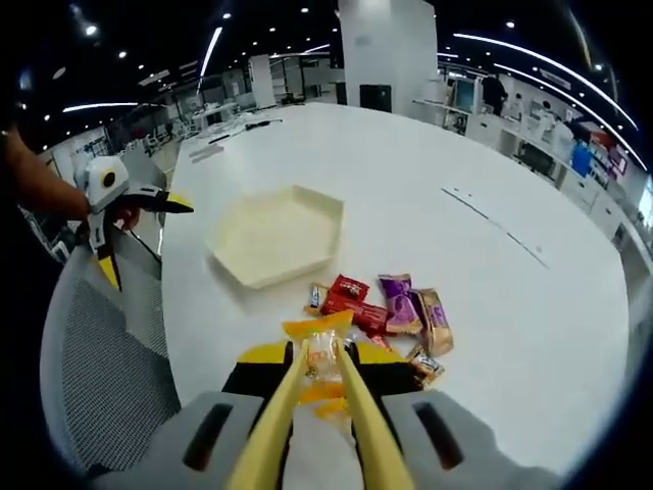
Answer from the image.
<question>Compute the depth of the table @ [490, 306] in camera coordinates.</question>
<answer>approx. 0.212 m</answer>
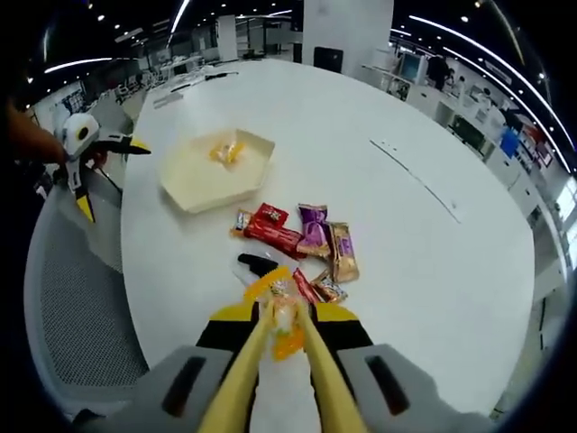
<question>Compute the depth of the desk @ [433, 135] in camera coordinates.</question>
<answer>approx. 0.500 m</answer>
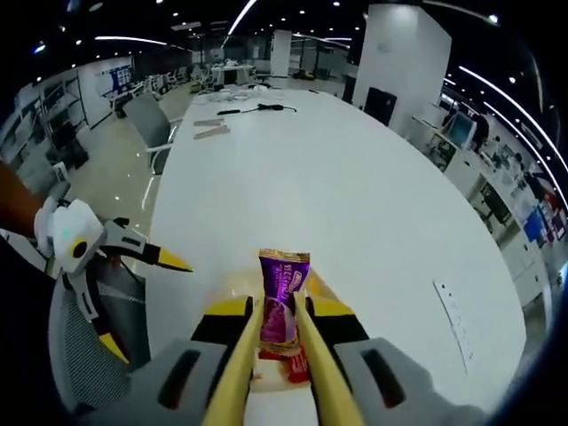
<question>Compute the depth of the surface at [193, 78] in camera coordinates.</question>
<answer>approx. 4.133 m</answer>
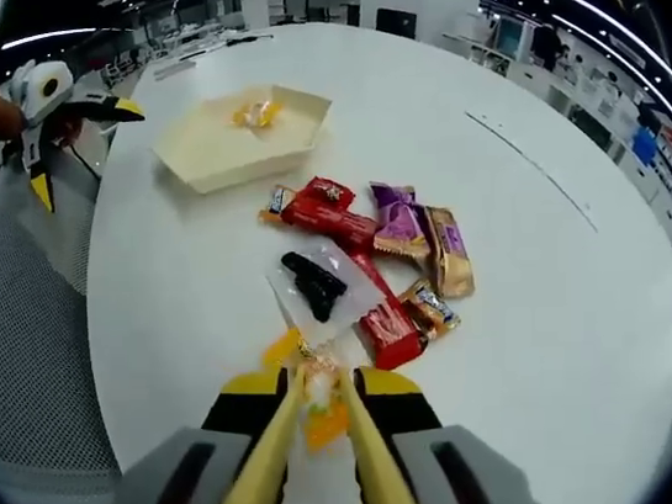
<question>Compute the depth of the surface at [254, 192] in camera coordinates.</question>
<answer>approx. 0.231 m</answer>
